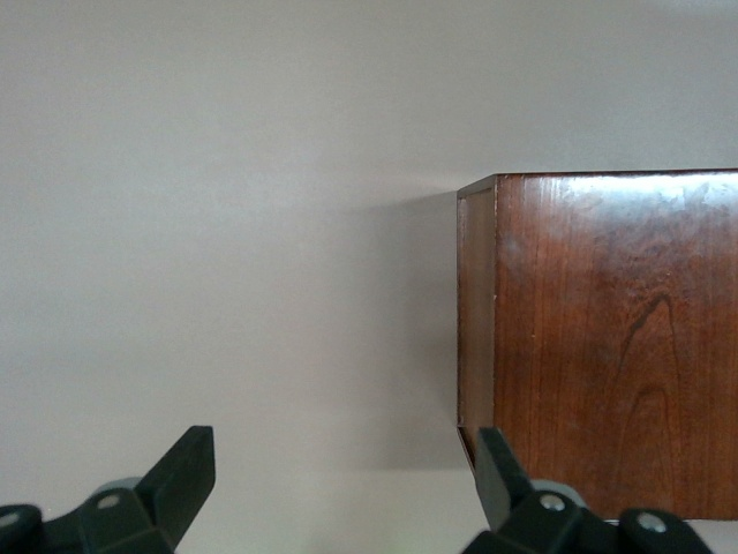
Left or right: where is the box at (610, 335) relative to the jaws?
Right, that's it.

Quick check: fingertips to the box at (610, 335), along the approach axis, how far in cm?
25.7 centimetres in the pointing direction.

